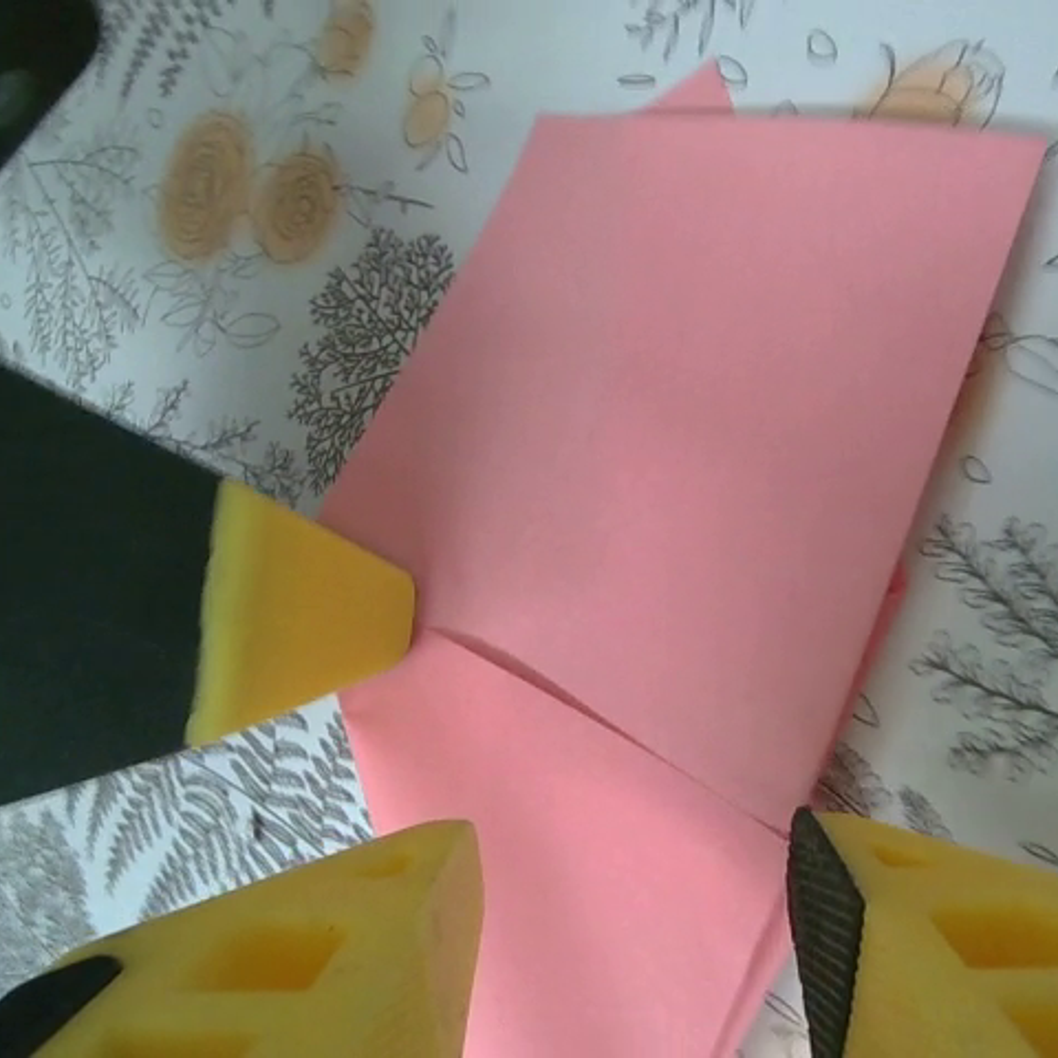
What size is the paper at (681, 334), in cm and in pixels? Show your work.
Actual size ≈ 9.7 cm
Endpoints: (556, 685), (759, 119)
Size in the image = √((759 - 556)² + (685 - 119)²) = 601 px
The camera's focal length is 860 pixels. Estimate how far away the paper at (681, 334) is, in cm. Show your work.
Depth = focal length × actual size / size in the image = 860 × 9.7 / 601 = 13.9 cm
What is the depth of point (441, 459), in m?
0.162
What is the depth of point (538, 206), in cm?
16.1
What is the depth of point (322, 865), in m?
0.078
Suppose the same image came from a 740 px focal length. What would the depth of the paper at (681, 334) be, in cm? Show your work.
Depth = focal length × actual size / size in the image = 740 × 9.7 / 601 = 11.9 cm
